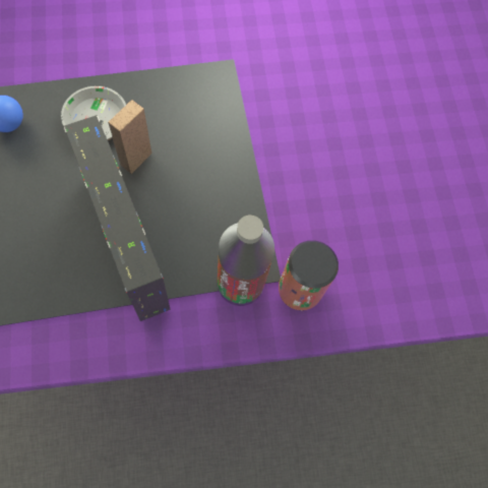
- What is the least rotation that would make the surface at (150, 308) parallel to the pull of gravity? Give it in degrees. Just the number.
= 0
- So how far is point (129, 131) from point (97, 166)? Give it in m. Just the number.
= 0.10
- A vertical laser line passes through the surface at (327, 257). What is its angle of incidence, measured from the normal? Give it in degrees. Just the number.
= 1
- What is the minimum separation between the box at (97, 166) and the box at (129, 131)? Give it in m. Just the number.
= 0.01
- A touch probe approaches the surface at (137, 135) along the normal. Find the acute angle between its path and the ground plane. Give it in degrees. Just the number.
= 0
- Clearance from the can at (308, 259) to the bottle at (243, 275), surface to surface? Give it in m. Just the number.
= 0.02
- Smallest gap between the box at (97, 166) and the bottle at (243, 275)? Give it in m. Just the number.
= 0.08
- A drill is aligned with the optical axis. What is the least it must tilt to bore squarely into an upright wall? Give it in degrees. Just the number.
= 69
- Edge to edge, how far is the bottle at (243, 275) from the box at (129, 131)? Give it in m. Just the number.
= 0.21
